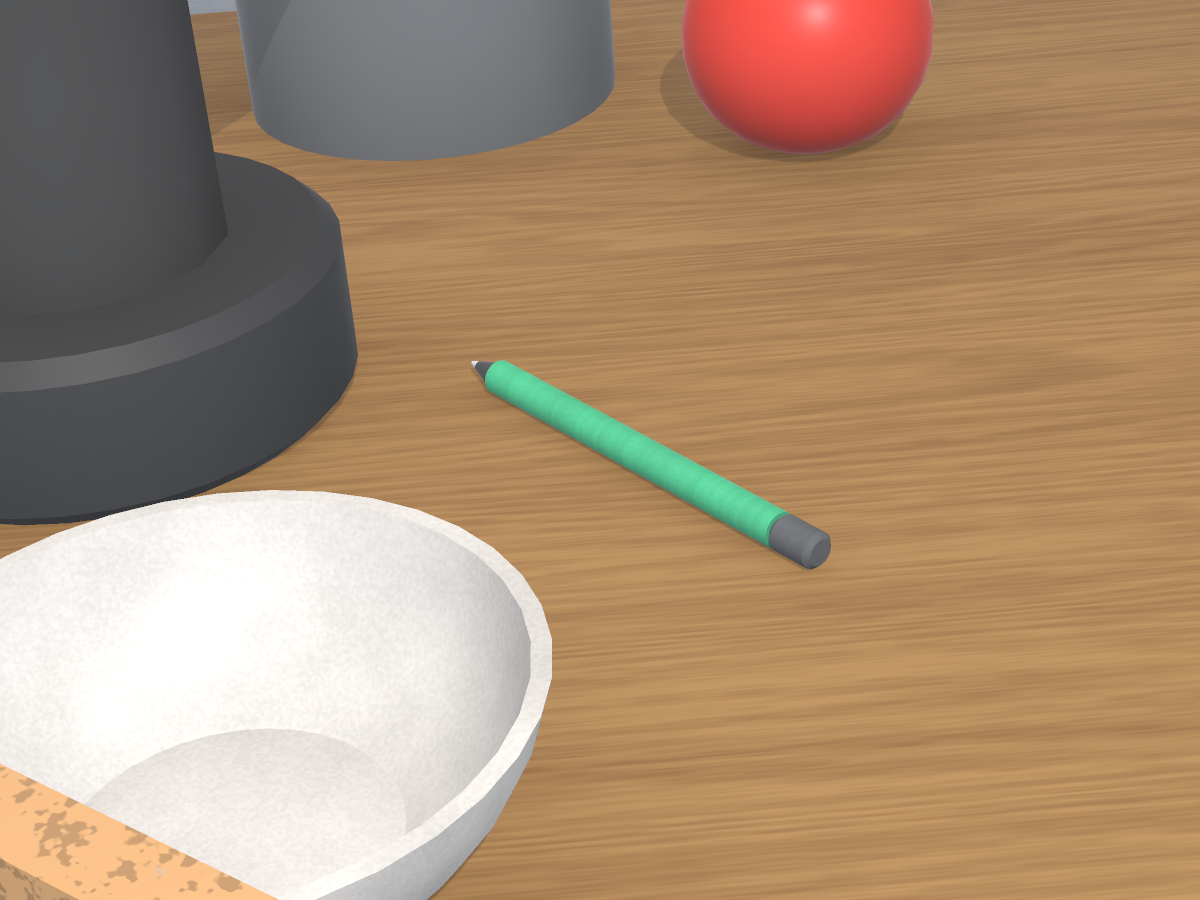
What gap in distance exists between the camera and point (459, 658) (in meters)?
0.30

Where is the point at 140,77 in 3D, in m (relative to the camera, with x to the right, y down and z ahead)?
(-0.084, -0.068, 0.366)

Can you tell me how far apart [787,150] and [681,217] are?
0.04 m

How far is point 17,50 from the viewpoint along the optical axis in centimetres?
35.1

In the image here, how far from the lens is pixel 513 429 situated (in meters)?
0.40

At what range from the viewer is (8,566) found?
0.31m

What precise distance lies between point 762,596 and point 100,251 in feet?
0.46

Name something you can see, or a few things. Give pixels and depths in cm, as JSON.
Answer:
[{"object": "pen", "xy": [659, 464], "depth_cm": 37.2}]

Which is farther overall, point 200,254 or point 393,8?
point 393,8

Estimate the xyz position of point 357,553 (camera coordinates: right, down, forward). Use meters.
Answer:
(-0.038, 0.016, 0.316)

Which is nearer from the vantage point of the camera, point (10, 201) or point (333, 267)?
point (10, 201)

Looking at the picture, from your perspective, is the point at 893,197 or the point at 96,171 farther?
the point at 893,197

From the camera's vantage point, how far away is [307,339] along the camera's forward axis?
0.39m

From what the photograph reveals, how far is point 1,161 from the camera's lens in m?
0.36

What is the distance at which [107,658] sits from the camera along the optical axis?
31.5 centimetres

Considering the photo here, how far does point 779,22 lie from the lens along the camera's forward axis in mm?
471

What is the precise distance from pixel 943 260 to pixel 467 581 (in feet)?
0.62

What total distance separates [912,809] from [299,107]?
297 mm
